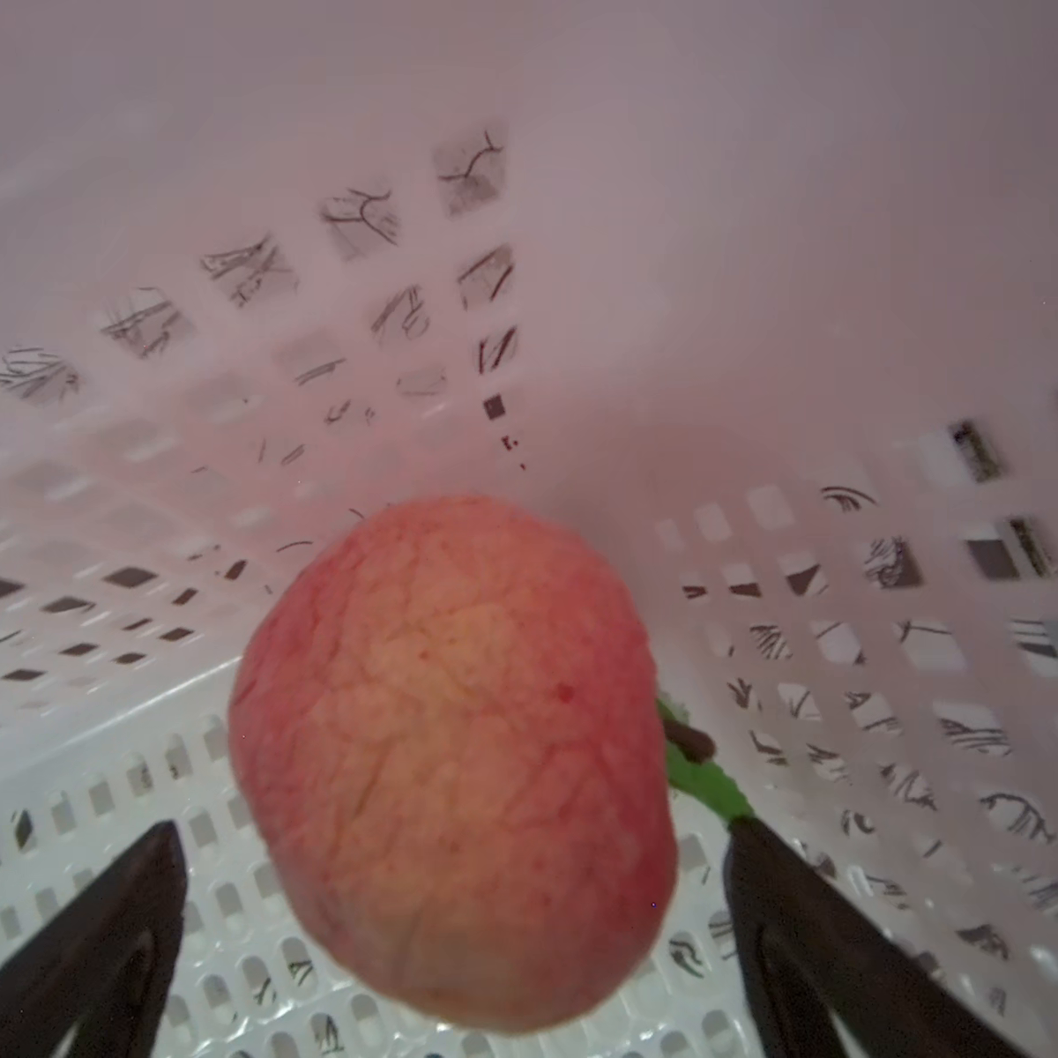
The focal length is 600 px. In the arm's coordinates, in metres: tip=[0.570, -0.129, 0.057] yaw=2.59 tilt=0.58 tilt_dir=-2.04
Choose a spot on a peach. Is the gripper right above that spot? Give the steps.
Peach: pixel (451, 760)
Spot straight below the gripper: (456, 858)
Gap right in the picture: about 0.001 m
Gap up in the picture: about 0.022 m
Picture right, in the arm's axes = (cos(yaw), sin(yaw)) = (cos(2.59), sin(2.59)) = (-0.852, 0.524)
Picture up, in the arm's axes = (-sin(yaw), cos(yaw)) = (-0.524, -0.852)
Move = gap right * picture right + gap up * picture up = 0.001 * (-0.852, 0.524) + 0.022 * (-0.524, -0.852) = (-0.012, -0.018) m
Target = tip + move = (0.570, -0.129) + (-0.012, -0.018) = (0.558, -0.147) m
Distance to move = sqrt((-0.012)^2 + (-0.018)^2) = 0.022 m
Lined up (within 0.02 m)? 0.022 >= 0.02, so no
